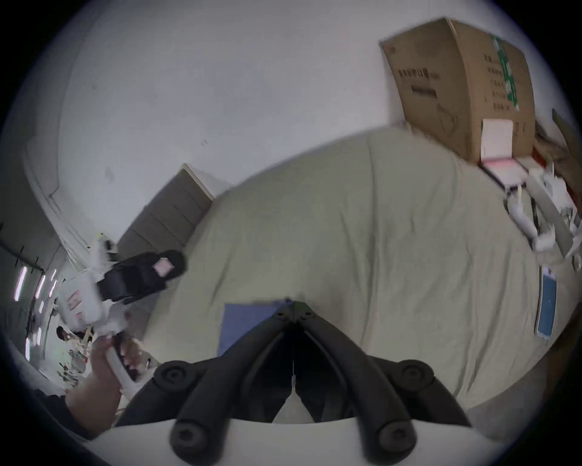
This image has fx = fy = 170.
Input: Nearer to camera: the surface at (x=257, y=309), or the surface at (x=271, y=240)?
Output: the surface at (x=257, y=309)
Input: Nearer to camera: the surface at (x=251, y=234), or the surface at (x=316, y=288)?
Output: the surface at (x=316, y=288)
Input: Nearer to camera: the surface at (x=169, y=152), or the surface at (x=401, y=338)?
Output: the surface at (x=401, y=338)
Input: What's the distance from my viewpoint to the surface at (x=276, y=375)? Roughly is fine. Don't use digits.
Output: sixty-three millimetres
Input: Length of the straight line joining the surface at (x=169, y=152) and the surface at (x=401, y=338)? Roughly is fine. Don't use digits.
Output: one thousand six hundred sixteen millimetres
